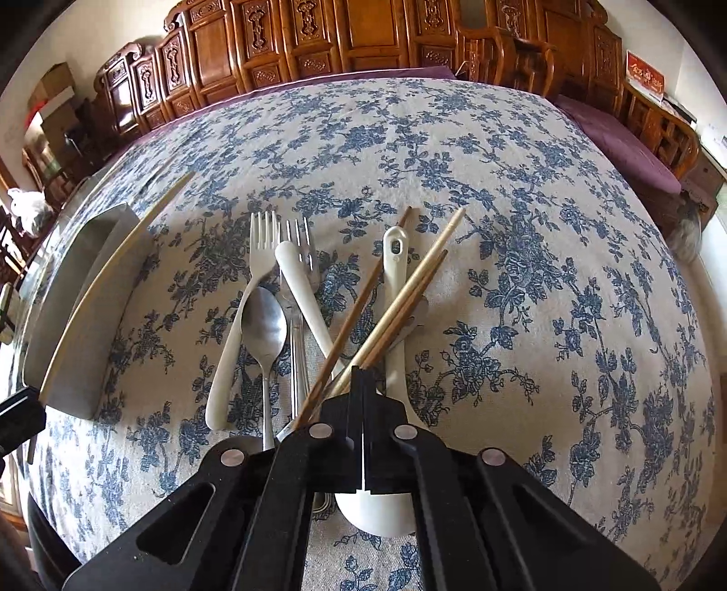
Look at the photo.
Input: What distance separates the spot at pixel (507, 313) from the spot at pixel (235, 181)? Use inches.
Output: Roughly 11.2 in.
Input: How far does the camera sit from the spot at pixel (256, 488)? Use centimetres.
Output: About 6.3 cm.
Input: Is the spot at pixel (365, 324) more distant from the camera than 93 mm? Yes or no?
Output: yes
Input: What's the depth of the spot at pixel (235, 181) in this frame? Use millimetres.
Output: That's 259 mm.
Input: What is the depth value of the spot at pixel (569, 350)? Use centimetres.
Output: Around 13.5 cm.
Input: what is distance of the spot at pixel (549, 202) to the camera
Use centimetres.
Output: The spot at pixel (549, 202) sits about 19.7 cm away.
